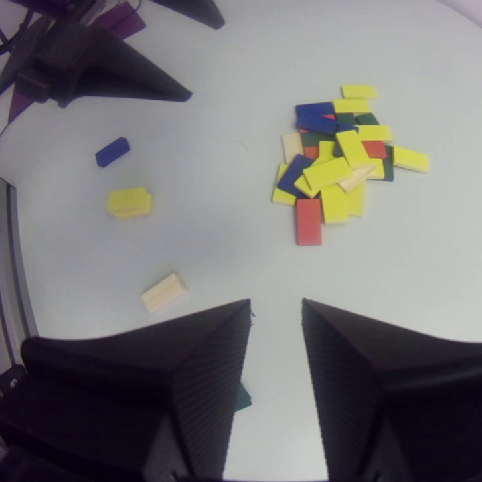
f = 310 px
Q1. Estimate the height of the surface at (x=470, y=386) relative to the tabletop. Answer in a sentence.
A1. It's 202 mm up.

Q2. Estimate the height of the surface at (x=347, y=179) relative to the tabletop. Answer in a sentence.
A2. Its height is 19 mm.

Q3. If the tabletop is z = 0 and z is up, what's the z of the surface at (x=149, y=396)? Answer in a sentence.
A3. It's 206 mm up.

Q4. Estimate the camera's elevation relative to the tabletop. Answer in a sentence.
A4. It's 259 mm up.

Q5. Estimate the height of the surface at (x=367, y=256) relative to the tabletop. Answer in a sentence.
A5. It's 0 mm up.

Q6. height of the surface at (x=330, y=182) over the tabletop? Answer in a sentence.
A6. It's 21 mm up.

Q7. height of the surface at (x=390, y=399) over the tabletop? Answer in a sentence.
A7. It's 201 mm up.

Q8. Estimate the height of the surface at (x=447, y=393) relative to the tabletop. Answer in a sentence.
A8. Its height is 201 mm.

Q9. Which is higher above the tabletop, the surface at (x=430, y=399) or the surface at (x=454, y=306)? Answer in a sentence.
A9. It's the surface at (x=430, y=399).

